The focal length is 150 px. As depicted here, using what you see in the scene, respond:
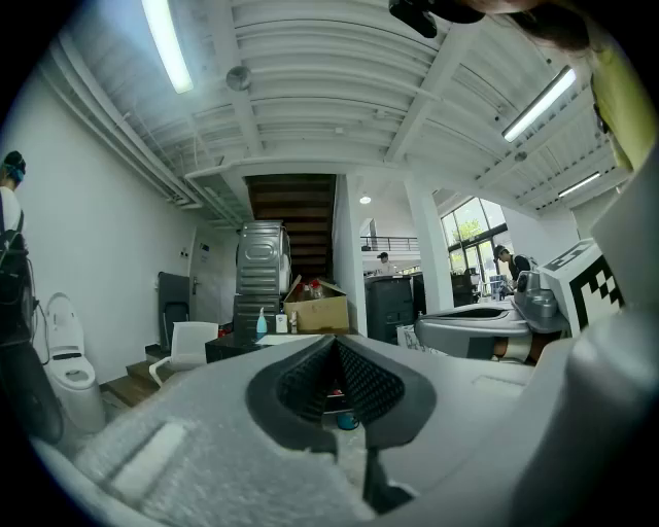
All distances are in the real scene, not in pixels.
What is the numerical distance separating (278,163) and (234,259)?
8.764 feet

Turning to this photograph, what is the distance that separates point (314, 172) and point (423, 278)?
184.8cm

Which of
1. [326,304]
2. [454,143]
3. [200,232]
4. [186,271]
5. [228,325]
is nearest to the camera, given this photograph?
[326,304]

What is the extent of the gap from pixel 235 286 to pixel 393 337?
11.177ft

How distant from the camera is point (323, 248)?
9.733 ft

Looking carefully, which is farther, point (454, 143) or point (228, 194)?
point (228, 194)

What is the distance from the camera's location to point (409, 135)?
129.9 centimetres

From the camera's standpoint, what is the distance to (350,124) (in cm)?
136.6

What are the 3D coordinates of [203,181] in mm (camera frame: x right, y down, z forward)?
(-1799, -1111, 1672)

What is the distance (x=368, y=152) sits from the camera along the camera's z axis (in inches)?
66.19

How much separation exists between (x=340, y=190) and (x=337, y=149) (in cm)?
61.1

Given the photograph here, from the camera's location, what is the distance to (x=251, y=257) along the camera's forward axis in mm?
1541

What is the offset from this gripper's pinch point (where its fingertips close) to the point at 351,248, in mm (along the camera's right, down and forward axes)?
(208, -186, 1568)

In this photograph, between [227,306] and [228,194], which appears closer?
[228,194]

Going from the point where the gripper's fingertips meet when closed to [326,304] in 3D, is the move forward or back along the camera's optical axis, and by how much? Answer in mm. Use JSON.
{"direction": "forward", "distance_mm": 1161}

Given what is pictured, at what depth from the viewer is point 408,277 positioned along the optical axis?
68.32 inches

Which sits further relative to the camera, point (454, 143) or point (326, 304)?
point (454, 143)

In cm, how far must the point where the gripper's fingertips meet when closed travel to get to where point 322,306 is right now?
120.6

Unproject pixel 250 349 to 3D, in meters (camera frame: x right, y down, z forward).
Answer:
(-0.444, 0.487, 0.728)

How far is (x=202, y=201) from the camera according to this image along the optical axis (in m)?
1.93

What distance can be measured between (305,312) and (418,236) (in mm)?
1549

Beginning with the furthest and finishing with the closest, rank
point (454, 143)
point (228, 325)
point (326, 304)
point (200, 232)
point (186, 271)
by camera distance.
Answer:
point (228, 325), point (200, 232), point (186, 271), point (454, 143), point (326, 304)

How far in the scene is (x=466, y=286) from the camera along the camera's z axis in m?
1.92

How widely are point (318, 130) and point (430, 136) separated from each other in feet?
4.53

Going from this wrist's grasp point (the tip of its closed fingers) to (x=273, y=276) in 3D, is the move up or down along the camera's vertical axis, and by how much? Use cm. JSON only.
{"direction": "down", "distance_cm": 10.8}

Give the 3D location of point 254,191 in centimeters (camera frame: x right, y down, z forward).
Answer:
(-114.3, -102.4, 206.3)

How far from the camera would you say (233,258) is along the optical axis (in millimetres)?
3318
